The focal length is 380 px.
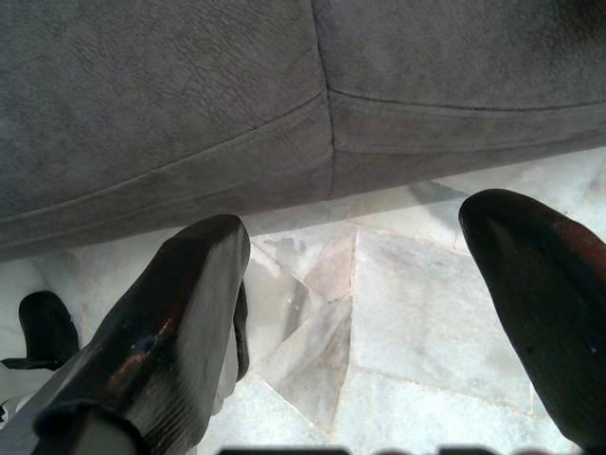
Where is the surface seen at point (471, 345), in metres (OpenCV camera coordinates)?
(0.292, 0.215, 0.647)

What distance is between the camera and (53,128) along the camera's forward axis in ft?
0.717

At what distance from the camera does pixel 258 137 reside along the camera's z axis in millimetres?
261

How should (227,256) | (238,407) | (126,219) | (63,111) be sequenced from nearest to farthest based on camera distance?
(227,256), (63,111), (126,219), (238,407)

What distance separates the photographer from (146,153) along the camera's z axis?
0.816ft

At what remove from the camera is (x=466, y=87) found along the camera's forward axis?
0.866 feet

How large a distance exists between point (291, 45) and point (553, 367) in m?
0.213

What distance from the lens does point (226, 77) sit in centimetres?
22.5

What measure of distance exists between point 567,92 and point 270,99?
0.228m

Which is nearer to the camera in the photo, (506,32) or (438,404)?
(506,32)

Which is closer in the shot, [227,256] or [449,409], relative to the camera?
[227,256]

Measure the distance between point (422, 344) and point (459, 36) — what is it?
53.2cm

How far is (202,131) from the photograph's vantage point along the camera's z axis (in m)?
0.244

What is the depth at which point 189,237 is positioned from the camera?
0.260 feet

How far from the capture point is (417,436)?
620mm

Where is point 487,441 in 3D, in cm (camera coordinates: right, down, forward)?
(31.2, 37.1, 62.7)

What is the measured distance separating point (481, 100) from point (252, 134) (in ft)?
0.558

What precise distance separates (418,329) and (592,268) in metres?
0.625

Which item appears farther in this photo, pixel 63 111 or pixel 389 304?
pixel 389 304

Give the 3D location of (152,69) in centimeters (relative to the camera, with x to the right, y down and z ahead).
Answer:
(-8.3, -8.4, 21.2)

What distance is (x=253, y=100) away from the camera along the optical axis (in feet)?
0.783

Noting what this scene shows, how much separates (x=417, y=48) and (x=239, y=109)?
118 mm

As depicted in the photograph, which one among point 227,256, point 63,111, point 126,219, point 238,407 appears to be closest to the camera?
point 227,256
